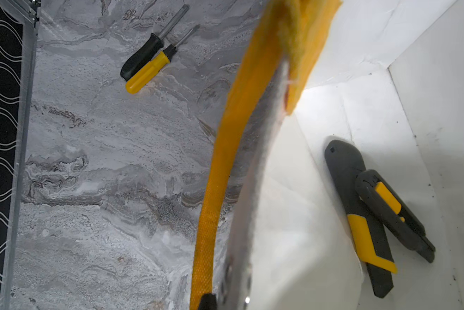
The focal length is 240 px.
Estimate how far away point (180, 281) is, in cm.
29.3
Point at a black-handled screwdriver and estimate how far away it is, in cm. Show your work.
Location: (153, 45)
Opposite edges: (122, 78), (188, 5)
Size in the image = sqrt((188 - 122)**2 + (78 - 5)**2) = 98 px
Actual size ~ 14.7 cm
Distance = focal length * actual size / size in the image = 240 * 14.7 / 98 = 36.0 cm
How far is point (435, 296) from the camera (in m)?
0.251
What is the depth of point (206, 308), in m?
0.083
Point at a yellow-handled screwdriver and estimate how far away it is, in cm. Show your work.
Location: (149, 71)
Opposite edges: (127, 91), (198, 24)
Size in the image = sqrt((198 - 127)**2 + (91 - 24)**2) = 98 px
Actual size ~ 14.3 cm
Distance = focal length * actual size / size in the image = 240 * 14.3 / 98 = 35.0 cm
